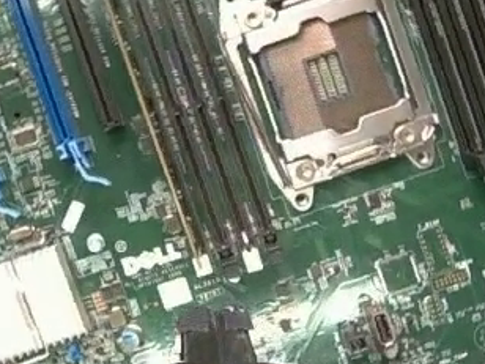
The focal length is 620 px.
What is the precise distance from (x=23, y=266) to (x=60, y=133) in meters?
0.06

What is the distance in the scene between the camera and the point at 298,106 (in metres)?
0.28

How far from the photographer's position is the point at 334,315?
0.29 m

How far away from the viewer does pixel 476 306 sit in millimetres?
292

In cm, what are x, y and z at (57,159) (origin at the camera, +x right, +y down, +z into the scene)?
(-8.3, -1.0, 27.4)

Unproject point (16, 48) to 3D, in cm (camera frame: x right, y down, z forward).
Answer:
(-10.2, -6.0, 26.8)

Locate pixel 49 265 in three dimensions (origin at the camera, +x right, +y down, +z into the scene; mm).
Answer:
(-85, 37, 271)

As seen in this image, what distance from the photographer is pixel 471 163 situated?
278 millimetres

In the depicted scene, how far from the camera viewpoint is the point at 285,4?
269 mm

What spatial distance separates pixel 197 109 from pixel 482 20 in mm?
130

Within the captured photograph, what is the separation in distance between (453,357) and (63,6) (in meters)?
0.23

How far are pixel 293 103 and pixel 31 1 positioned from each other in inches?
4.89

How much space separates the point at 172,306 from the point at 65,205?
66 millimetres

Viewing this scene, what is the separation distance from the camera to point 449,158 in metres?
0.28

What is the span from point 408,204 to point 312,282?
0.182 feet

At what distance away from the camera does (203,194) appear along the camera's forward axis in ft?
0.91

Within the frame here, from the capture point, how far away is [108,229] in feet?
0.91

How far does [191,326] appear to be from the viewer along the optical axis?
0.466 ft
